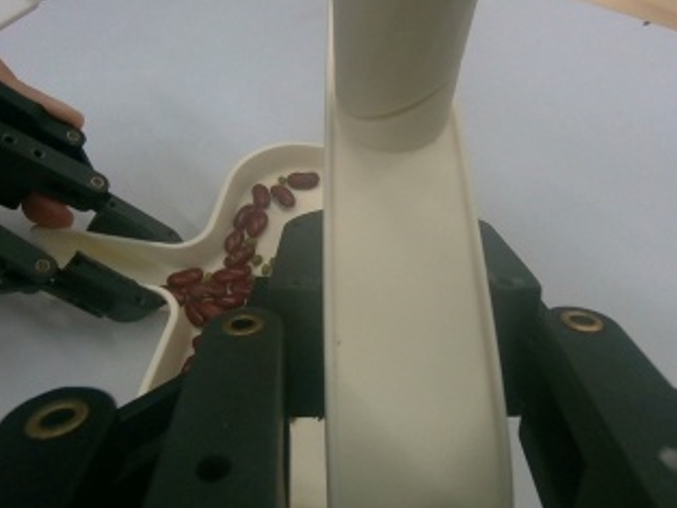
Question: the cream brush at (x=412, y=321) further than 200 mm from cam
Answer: No.

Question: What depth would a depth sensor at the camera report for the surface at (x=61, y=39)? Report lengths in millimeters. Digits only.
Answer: 367

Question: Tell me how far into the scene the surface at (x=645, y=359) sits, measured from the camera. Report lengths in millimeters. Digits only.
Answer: 64

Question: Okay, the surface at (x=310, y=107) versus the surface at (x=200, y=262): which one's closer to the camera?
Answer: surface at (x=200, y=262)

